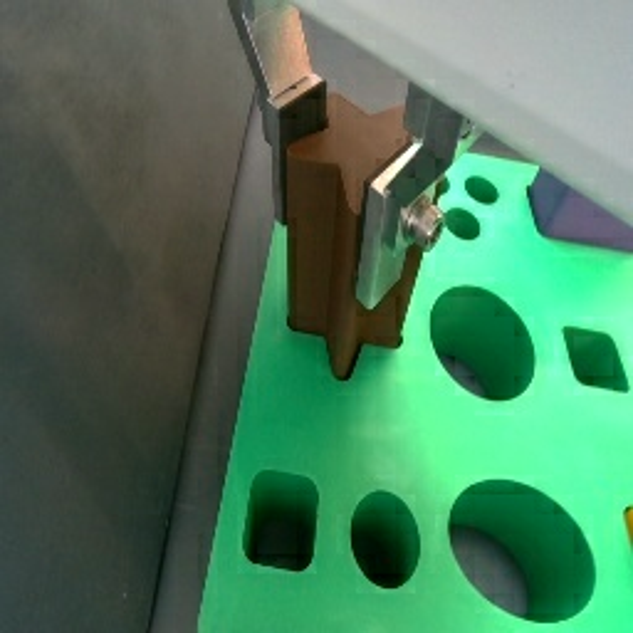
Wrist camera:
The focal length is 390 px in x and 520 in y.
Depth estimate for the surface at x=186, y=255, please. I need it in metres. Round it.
0.24 metres
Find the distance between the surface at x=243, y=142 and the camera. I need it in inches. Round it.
13 inches
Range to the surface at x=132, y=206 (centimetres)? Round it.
22 centimetres
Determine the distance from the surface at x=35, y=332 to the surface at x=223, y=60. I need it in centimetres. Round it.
25 centimetres
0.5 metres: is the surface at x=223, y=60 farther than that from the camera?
no
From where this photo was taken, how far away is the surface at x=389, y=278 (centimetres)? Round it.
13 centimetres
